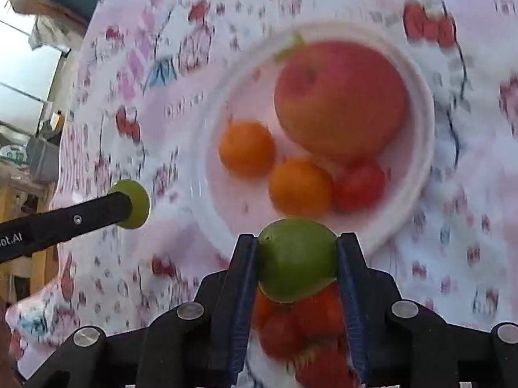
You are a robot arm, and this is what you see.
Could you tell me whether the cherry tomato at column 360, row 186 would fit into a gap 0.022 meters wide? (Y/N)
N
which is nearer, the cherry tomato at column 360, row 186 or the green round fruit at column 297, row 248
The green round fruit
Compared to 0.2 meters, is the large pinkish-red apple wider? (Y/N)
N
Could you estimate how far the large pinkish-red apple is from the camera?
About 0.189 meters
